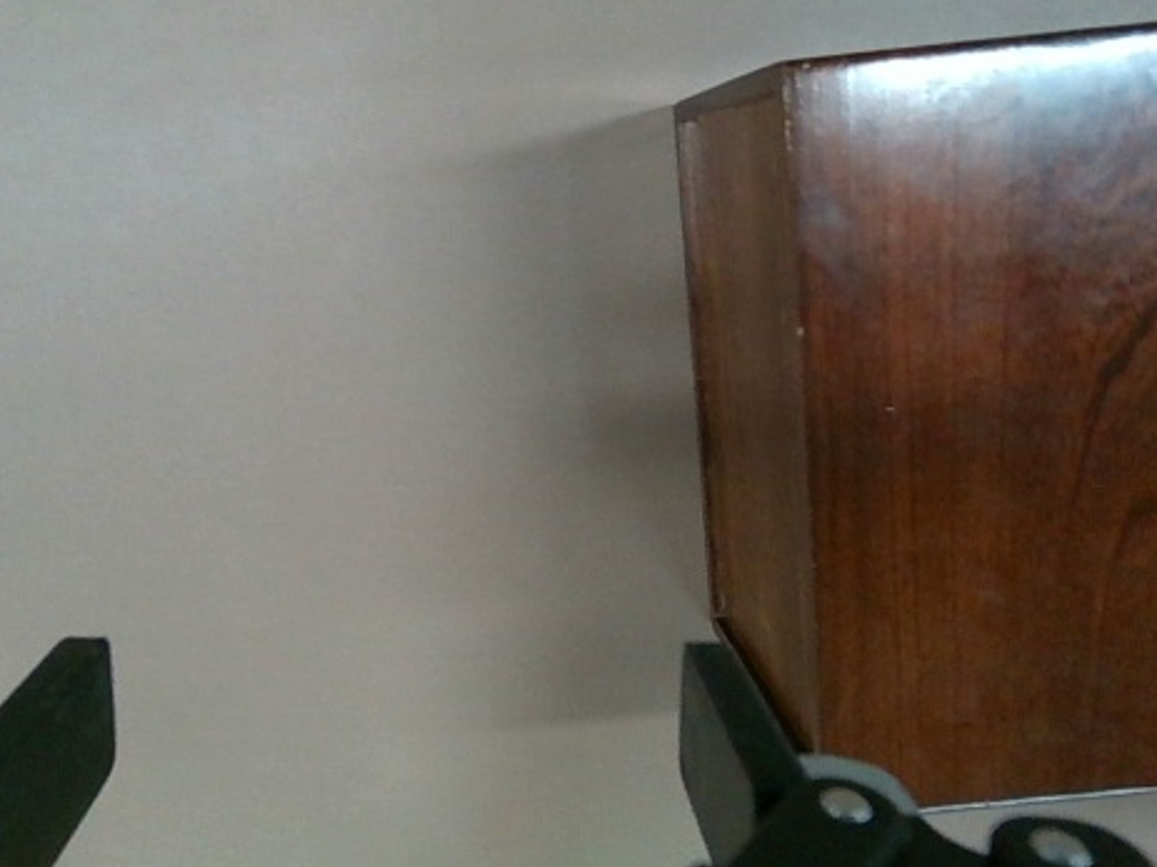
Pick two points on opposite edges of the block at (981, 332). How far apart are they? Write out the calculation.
Actual span ≈ 33.7 cm
Opposite edges: (959, 45), (1018, 795)
Span in pixels = √((1018 - 959)² + (795 - 45)²) = 752 px
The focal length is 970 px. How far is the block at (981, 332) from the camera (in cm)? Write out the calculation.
Depth = focal length · actual span / span in pixels = 970 · 33.7 / 752 = 43.5 cm
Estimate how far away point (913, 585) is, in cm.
42.8
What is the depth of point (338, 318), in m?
0.631
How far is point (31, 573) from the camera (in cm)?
65.6
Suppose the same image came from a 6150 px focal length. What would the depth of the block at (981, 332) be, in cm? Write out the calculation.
Depth = focal length · actual span / span in pixels = 6150 · 33.7 / 752 = 275.6 cm
